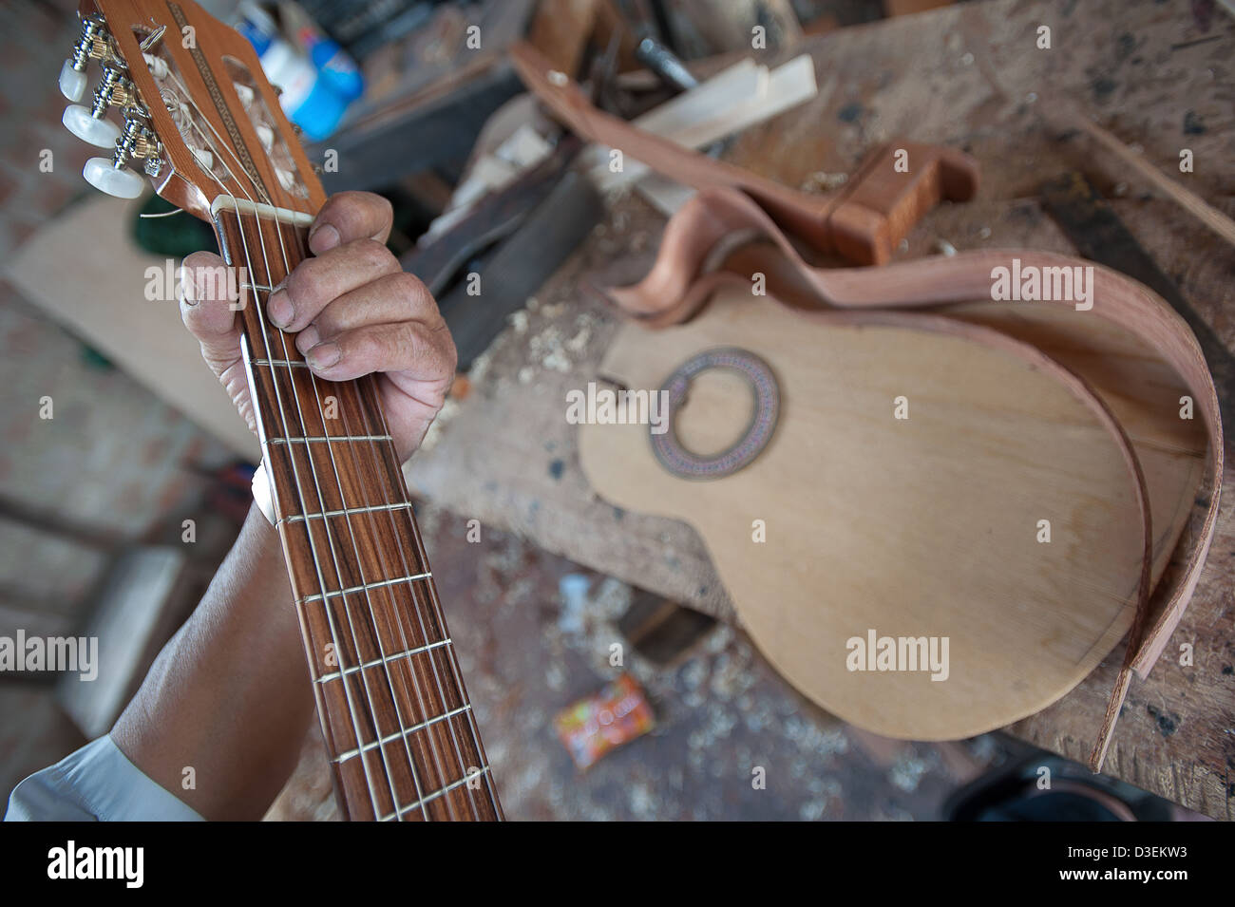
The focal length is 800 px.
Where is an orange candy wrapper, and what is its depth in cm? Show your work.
Location: (604, 721)
Endpoints: (564, 745), (645, 697)
Span in pixels = sqrt((645 - 564)**2 + (745 - 697)**2) = 94 px
Actual span ~ 9.3 cm
Distance from the camera = focal length * actual span / span in pixels = 800 * 9.3 / 94 = 79.1 cm
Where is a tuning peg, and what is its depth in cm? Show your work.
Location: (123, 155)
Endpoints: (106, 193), (148, 115)
Span in pixels = sqrt((148 - 106)**2 + (193 - 115)**2) = 89 px
Actual span ~ 4.1 cm
Distance from the camera = focal length * actual span / span in pixels = 800 * 4.1 / 89 = 36.9 cm
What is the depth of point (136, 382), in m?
1.066
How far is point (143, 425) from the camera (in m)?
1.063
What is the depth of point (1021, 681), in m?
0.426
